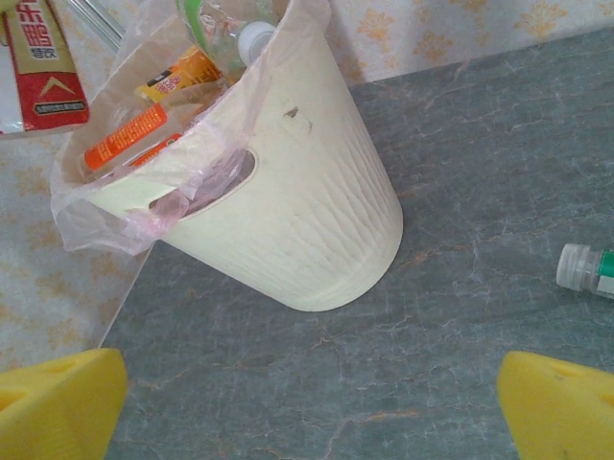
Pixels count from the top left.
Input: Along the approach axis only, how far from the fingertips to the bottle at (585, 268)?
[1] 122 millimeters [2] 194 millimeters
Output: 2
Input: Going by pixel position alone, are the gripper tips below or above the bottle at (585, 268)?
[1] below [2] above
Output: 1
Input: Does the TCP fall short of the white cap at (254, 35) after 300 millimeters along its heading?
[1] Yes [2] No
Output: 2
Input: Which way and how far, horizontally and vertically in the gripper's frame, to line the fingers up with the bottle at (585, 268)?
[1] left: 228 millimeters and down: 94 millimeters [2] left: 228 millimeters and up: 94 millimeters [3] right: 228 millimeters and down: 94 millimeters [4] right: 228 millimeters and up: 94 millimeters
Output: 3
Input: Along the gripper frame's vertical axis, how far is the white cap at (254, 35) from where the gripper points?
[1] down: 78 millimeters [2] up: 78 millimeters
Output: 2
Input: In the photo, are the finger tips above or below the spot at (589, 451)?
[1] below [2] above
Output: 2
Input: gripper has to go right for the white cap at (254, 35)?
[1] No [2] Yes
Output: 1
